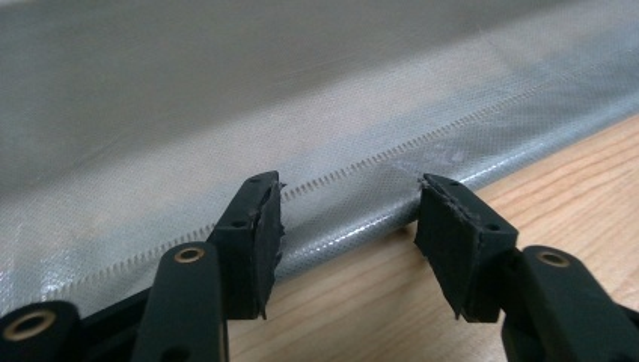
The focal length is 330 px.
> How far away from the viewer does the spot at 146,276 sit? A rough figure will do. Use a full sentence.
In this image, the depth of the spot at 146,276 is roughly 93 mm.
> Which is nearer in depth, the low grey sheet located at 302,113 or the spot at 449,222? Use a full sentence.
Of the two, the low grey sheet located at 302,113 and the spot at 449,222, the one nearest the camera is the spot at 449,222.
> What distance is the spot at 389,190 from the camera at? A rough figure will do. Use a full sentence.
The spot at 389,190 lies at roughly 104 mm from the camera.
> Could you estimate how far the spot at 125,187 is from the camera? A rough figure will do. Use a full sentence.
In camera coordinates, the spot at 125,187 has a depth of 111 mm.
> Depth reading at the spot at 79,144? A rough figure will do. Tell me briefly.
The spot at 79,144 sits 126 mm from the camera.
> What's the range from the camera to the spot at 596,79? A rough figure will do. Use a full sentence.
The camera is separated from the spot at 596,79 by 137 mm.
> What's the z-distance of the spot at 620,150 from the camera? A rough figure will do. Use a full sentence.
The spot at 620,150 has a depth from the camera of 126 mm.
